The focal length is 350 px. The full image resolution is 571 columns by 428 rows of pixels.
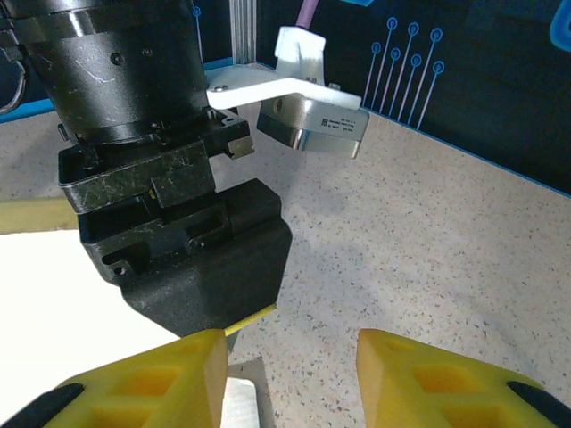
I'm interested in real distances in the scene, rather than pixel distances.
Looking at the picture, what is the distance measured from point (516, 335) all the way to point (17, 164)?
544 millimetres

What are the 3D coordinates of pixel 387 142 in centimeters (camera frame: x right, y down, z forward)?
(14.5, -10.8, 50.0)

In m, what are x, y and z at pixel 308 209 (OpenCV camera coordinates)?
(0.023, -0.008, 0.376)

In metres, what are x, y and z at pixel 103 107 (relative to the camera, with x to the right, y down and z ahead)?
(-0.060, -0.036, 0.112)

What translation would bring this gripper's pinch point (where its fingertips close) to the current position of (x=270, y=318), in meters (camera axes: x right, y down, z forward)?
(-0.014, 0.045, 0.181)

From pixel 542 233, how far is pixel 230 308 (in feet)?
1.237

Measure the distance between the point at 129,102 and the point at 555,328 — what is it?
0.341m

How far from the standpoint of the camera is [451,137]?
0.530m

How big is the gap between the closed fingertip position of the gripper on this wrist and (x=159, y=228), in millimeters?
54

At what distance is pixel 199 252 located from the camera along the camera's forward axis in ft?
0.389

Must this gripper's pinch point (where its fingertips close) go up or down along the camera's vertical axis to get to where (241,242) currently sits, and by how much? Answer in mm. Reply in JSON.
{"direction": "up", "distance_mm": 26}

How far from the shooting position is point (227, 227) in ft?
0.392

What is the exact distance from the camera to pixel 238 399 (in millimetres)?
226

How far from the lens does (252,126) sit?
1.696 ft

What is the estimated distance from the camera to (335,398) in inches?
9.09

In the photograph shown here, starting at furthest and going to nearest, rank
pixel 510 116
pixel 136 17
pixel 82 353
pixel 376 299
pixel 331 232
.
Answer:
pixel 510 116
pixel 331 232
pixel 376 299
pixel 82 353
pixel 136 17

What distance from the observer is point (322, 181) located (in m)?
0.417

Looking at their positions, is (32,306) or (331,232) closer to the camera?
(32,306)

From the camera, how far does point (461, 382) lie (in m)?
0.068

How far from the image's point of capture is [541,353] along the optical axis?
262 millimetres

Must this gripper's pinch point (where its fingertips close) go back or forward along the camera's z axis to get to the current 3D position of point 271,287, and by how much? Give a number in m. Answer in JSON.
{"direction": "forward", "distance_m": 0.044}

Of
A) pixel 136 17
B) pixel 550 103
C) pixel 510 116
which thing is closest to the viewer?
pixel 136 17

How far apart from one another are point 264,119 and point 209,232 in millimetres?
80

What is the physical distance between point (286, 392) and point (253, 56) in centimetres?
72.9

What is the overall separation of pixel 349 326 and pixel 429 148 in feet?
1.068

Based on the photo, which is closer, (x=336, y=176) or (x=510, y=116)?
(x=336, y=176)

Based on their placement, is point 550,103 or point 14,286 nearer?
point 14,286
